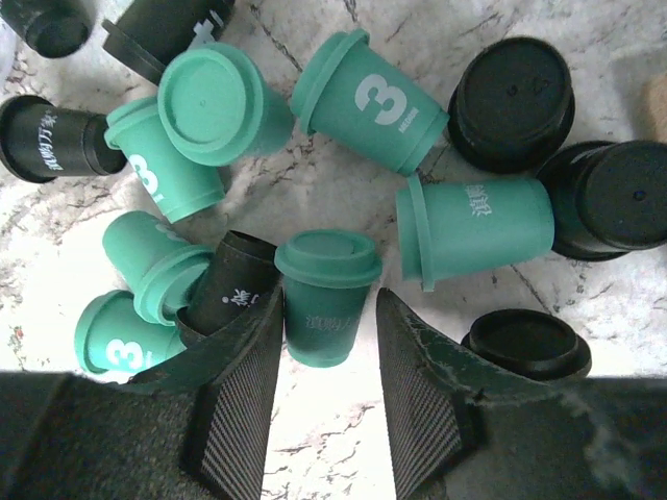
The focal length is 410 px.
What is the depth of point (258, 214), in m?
0.167
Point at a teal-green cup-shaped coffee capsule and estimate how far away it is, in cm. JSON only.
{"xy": [329, 266], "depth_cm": 12.4}
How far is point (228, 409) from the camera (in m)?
0.071
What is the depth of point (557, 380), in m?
0.107
